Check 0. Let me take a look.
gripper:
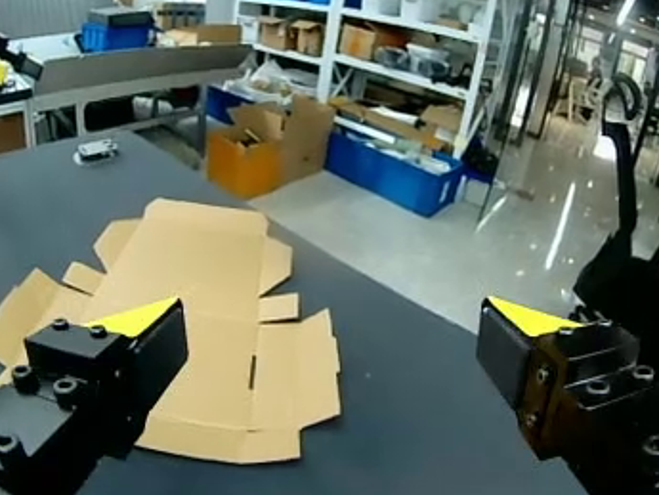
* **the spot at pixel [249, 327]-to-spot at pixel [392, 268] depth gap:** 1.38 m
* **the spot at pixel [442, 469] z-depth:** 0.31 m
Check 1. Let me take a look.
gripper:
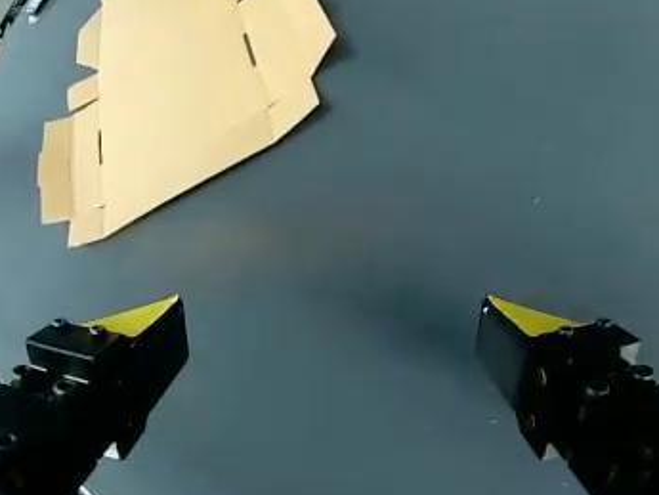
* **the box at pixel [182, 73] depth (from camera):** 0.34 m
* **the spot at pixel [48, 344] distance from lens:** 0.07 m
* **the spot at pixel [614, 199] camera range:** 0.21 m
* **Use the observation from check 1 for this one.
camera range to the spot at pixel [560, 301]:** 0.22 m
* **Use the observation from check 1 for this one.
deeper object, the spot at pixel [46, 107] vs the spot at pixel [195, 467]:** The spot at pixel [46, 107]
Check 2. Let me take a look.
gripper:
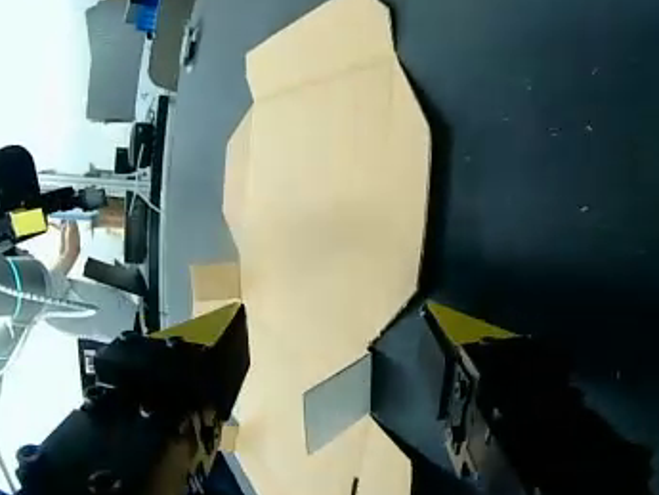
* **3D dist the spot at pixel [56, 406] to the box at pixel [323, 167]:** 3.96 m
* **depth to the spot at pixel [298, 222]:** 0.25 m
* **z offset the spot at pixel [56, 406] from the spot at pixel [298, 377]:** 2.62 m
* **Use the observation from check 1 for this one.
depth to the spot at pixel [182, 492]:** 0.28 m
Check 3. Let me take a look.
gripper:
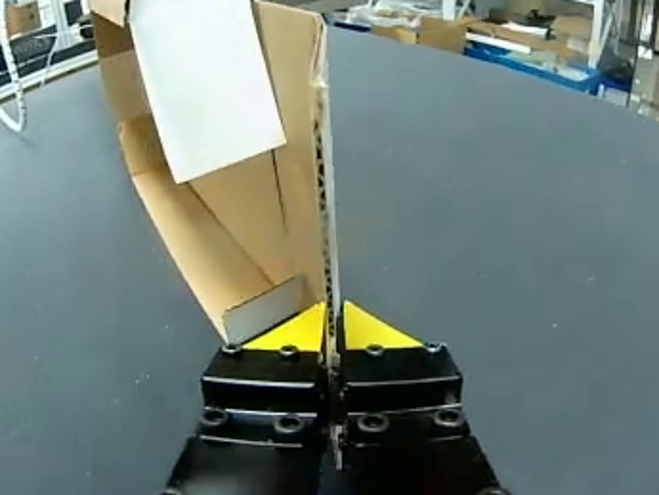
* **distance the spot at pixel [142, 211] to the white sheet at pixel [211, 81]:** 0.18 m
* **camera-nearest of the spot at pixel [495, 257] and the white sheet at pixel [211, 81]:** The white sheet at pixel [211, 81]
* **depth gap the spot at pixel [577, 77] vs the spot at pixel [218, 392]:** 1.64 m
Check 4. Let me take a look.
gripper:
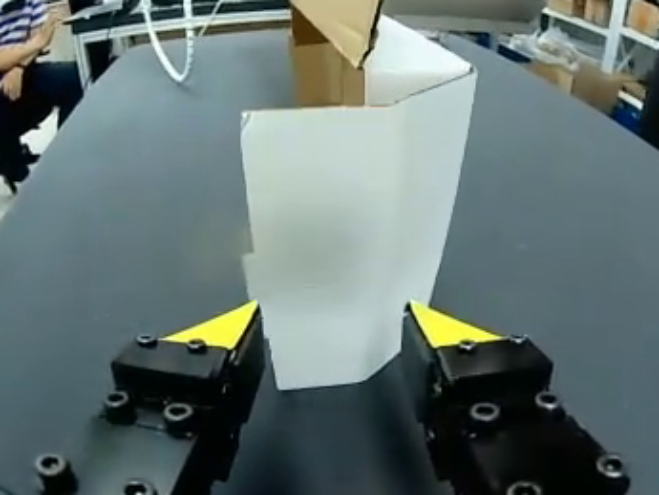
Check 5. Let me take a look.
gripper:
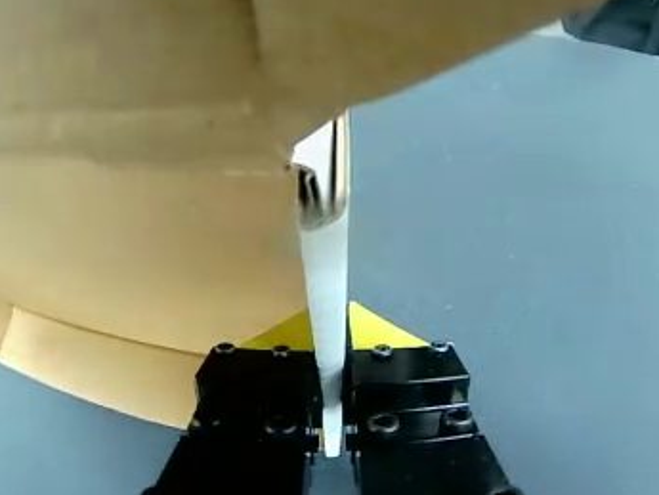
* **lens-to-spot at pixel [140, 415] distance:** 0.19 m
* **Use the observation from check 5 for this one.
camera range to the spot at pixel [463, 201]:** 0.27 m
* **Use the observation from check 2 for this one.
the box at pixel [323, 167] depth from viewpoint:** 0.22 m
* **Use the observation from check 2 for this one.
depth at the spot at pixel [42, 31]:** 2.29 m
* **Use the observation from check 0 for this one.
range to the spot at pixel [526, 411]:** 0.08 m
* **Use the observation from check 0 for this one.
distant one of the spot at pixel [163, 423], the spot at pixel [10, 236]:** The spot at pixel [10, 236]
